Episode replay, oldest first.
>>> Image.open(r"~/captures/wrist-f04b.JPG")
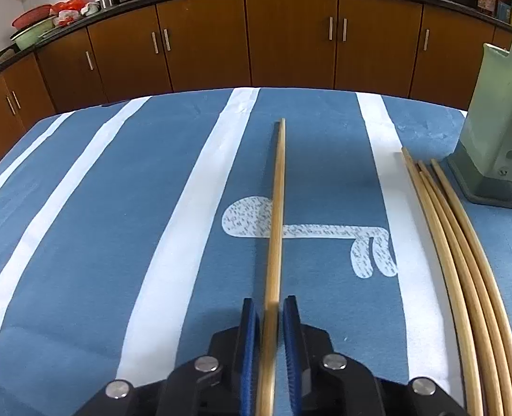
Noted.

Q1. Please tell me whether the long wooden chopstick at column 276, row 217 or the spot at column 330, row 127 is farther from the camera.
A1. spot at column 330, row 127

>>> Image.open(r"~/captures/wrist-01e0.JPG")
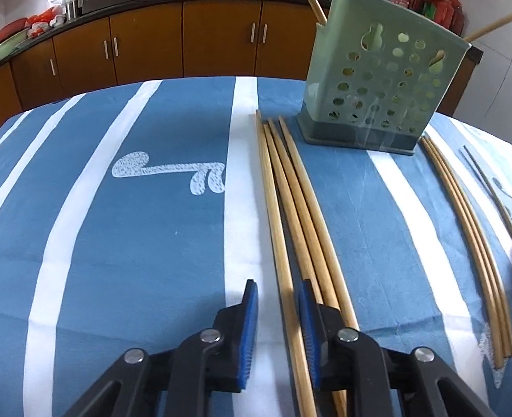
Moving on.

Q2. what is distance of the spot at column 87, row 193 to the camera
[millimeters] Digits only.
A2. 162

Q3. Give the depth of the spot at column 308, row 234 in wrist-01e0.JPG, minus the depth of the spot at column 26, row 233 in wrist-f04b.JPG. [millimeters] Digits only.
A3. -27

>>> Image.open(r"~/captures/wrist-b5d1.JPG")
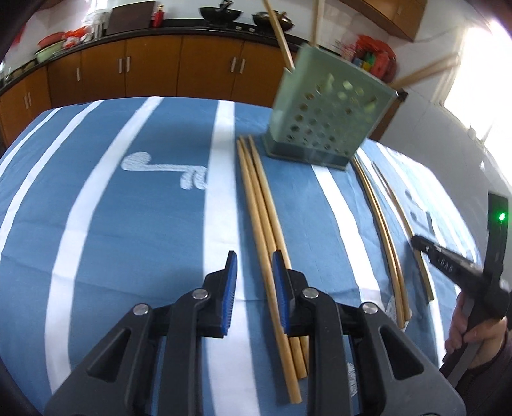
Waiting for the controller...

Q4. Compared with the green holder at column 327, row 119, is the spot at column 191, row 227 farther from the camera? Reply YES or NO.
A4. NO

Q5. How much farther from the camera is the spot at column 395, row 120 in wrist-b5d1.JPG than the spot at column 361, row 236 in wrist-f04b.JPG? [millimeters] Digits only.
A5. 1235

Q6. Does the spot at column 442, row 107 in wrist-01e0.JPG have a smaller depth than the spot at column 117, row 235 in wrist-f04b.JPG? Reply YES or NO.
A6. NO

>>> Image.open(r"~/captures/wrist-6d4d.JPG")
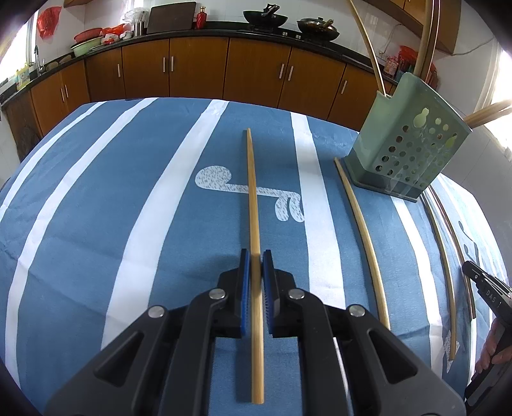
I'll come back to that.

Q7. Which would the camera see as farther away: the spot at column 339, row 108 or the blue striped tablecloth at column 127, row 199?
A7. spot at column 339, row 108

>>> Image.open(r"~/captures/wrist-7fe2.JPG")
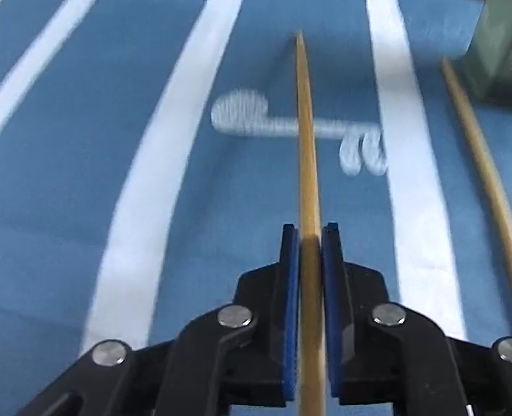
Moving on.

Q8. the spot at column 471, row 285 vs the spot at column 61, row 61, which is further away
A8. spot at column 61, row 61

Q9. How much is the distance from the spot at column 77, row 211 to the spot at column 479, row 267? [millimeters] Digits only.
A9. 189

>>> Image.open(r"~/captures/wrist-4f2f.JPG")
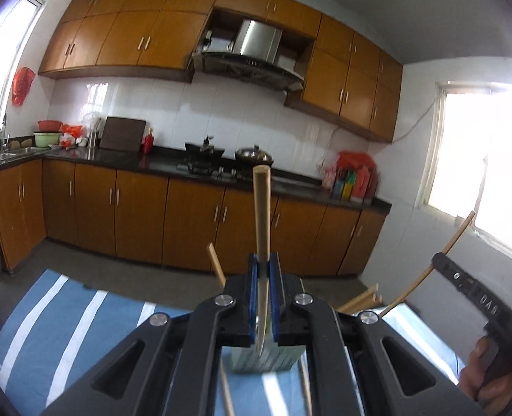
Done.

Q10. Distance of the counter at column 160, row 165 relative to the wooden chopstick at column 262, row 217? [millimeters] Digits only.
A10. 1421

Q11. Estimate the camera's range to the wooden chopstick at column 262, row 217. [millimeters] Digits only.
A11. 93

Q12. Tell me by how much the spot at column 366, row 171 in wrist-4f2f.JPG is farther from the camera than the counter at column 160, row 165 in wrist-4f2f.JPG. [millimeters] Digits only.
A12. 417

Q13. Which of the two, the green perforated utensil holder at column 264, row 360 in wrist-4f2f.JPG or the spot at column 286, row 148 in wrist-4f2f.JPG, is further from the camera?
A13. spot at column 286, row 148 in wrist-4f2f.JPG

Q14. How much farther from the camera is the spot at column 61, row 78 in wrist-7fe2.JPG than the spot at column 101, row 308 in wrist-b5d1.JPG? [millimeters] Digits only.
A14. 151

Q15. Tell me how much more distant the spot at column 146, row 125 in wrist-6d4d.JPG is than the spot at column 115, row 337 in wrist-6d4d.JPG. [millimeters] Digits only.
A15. 134

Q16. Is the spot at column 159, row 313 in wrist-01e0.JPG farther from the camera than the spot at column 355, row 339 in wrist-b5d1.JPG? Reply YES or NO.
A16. YES

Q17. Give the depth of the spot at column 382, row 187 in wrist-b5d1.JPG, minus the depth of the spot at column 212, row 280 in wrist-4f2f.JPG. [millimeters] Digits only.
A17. -1209

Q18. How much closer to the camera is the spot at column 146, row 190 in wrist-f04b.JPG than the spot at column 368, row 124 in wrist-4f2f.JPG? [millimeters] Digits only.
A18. 1429

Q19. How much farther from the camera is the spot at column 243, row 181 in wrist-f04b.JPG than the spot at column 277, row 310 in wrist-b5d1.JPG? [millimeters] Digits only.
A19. 68

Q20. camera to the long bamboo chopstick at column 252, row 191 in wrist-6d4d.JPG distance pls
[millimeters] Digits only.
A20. 160

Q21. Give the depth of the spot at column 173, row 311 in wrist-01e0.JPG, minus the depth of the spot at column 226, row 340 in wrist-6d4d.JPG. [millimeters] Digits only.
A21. 22

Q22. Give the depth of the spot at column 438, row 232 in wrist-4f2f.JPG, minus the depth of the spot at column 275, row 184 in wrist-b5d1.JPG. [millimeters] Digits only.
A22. 969

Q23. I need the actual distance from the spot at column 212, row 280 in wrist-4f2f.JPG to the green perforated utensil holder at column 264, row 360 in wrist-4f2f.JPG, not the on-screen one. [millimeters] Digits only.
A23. 1261

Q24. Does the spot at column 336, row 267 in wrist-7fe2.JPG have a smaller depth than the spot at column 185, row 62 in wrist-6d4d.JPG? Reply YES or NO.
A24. YES

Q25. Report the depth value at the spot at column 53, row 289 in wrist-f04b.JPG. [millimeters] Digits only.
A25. 136

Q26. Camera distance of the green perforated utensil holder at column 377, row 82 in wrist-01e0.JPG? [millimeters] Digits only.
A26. 168

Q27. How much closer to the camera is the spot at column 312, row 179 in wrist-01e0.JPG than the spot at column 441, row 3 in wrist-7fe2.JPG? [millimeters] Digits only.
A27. 112

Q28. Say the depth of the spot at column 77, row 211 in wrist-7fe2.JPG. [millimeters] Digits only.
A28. 183

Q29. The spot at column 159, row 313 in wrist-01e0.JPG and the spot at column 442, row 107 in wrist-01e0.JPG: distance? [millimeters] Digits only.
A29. 2002

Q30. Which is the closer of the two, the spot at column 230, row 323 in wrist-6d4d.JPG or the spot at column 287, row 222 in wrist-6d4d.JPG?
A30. spot at column 230, row 323 in wrist-6d4d.JPG

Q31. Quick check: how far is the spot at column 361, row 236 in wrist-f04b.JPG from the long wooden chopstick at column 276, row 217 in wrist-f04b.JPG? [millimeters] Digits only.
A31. 47

